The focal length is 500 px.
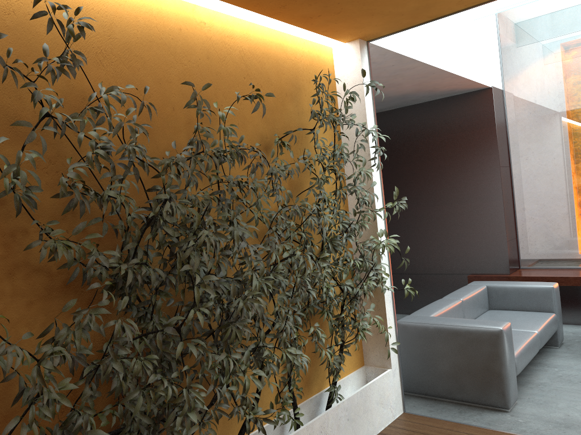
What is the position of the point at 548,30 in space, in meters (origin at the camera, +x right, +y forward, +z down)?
(3.25, 6.34, -2.35)

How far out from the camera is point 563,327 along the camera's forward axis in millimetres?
5964

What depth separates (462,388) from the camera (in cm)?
407

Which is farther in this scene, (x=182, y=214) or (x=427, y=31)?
(x=427, y=31)

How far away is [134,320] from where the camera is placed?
2510mm

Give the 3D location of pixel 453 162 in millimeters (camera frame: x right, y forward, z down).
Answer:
(2188, 6749, -742)

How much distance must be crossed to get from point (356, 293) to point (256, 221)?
955mm

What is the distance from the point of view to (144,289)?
7.93ft

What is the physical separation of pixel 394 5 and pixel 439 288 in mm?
4650

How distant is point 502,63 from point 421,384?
4.57 metres

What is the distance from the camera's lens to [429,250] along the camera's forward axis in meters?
7.07

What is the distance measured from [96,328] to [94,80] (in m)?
1.23

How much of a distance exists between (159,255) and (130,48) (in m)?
1.09

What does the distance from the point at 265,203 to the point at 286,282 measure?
623 mm

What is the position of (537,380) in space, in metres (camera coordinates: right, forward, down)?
(2.19, 4.45, 1.44)

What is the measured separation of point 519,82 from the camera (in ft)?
21.6

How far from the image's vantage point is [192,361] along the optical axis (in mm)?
2772

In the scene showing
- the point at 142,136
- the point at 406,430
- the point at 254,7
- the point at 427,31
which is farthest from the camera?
the point at 427,31

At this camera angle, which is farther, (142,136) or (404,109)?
(404,109)

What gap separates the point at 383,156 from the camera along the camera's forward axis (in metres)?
7.40

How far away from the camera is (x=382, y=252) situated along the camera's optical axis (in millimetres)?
3627

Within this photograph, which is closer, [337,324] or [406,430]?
[337,324]

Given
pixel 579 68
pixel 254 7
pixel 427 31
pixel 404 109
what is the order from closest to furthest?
1. pixel 254 7
2. pixel 427 31
3. pixel 579 68
4. pixel 404 109
